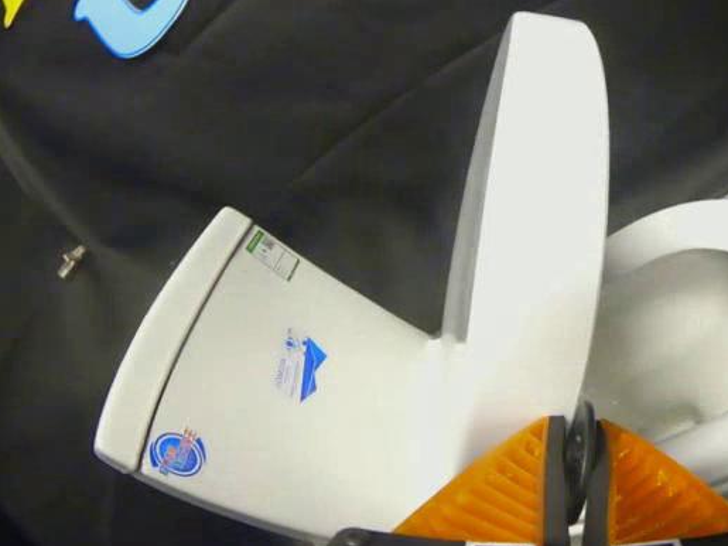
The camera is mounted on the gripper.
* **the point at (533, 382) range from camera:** 133mm
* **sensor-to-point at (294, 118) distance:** 836mm
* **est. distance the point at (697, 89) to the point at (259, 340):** 855mm
